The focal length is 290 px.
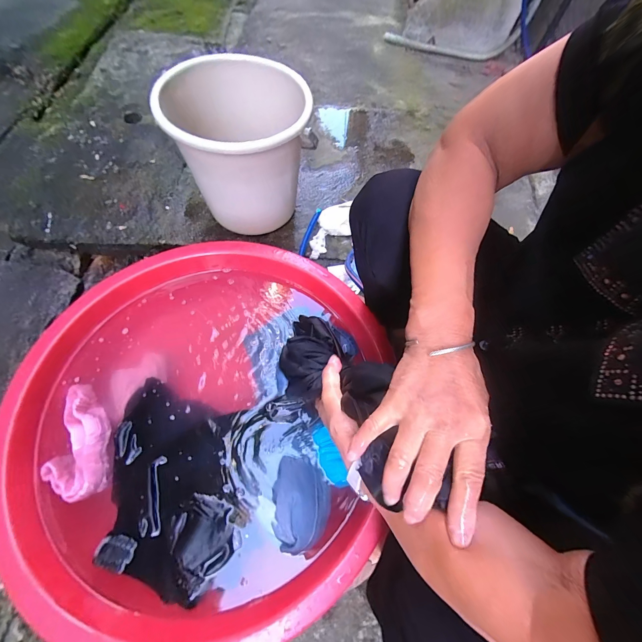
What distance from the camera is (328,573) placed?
0.417 metres

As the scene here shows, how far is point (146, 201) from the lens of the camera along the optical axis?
88.4cm

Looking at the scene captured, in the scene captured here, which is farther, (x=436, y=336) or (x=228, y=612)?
(x=228, y=612)

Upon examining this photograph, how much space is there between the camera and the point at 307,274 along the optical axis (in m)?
0.615

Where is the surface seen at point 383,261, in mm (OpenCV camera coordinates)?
(84, -80, 384)

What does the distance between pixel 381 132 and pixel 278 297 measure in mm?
786

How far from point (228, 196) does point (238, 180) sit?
2.76 inches

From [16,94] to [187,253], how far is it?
1109 mm

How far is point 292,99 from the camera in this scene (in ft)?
2.500

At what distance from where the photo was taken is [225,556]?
0.452 m

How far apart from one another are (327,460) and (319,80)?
1353 millimetres

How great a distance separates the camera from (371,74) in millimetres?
1165

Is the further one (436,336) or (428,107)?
(428,107)

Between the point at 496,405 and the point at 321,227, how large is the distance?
2.230ft

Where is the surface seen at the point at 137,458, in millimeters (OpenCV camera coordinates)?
(-317, 237, 496)

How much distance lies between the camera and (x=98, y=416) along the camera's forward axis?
518 mm

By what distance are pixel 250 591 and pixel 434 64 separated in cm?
175.2

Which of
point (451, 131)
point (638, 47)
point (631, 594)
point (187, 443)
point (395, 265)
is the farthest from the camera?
point (187, 443)

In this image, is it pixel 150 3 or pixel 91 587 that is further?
pixel 150 3

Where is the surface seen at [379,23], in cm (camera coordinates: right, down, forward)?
(27.5, -139.7, 135.0)

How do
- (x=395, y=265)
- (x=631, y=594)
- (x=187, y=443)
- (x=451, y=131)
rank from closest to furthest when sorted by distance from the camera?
(x=631, y=594)
(x=451, y=131)
(x=395, y=265)
(x=187, y=443)

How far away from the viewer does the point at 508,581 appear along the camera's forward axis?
0.185 meters

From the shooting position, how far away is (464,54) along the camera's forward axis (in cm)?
123.6
